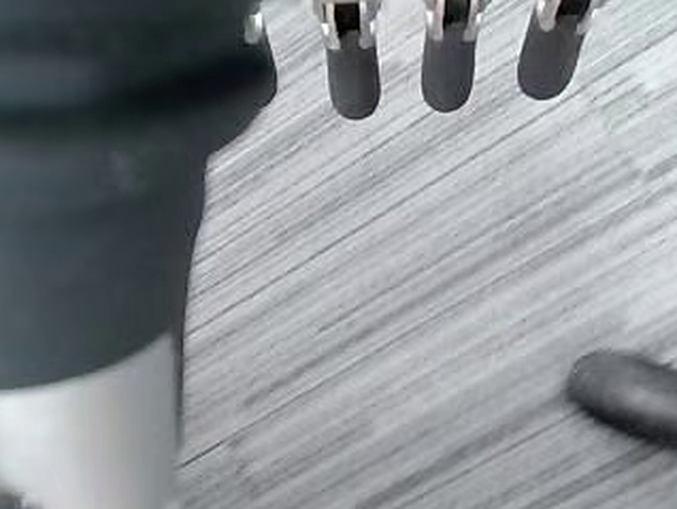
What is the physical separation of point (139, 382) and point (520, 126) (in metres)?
0.550

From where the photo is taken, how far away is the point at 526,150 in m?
0.578

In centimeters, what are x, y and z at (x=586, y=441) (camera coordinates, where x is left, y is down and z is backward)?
(-20.1, 15.3, -54.4)

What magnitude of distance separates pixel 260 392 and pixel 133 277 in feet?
1.857

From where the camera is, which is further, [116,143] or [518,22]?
[518,22]

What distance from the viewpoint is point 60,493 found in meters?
0.076

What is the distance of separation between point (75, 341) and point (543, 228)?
0.539 m

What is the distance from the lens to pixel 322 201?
2.044 ft

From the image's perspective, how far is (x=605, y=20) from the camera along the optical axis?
57.2 centimetres

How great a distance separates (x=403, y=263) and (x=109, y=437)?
0.527 meters

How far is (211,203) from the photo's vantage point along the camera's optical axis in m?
0.651

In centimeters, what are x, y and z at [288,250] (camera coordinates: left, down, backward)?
(4.7, -0.3, -62.7)

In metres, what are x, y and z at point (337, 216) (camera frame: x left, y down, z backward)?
(0.001, -0.034, -0.618)

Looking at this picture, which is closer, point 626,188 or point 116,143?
point 116,143

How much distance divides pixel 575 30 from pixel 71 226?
134 mm

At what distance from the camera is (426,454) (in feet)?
1.883

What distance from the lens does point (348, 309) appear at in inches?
23.84

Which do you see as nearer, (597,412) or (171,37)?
(171,37)

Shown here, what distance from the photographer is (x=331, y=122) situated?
0.629 meters

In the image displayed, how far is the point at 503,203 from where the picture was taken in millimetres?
578

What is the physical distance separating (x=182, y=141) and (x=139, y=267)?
0.046 ft
